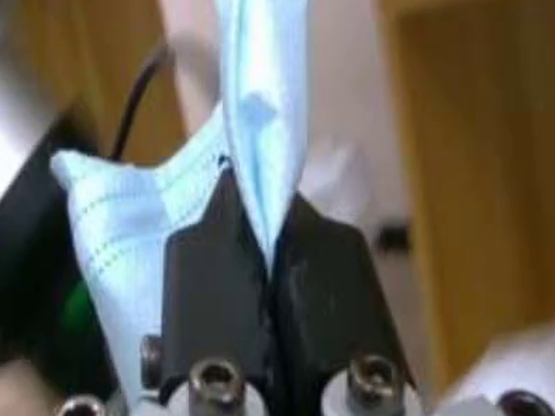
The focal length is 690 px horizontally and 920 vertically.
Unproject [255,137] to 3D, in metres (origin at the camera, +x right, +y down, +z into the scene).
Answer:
(-0.004, -0.010, 0.131)

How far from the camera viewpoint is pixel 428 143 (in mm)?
610

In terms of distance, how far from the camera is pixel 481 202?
0.67 m

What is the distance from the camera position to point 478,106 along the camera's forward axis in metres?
0.67

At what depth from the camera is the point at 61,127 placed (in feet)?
0.57

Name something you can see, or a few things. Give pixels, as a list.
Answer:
- pale blue face mask (251, 71)

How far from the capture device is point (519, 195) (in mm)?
724

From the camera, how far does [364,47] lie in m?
1.26

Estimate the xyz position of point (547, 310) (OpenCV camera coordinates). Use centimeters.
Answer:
(28.4, 8.2, 76.8)

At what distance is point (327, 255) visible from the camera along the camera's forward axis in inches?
4.82

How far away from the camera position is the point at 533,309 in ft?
2.44
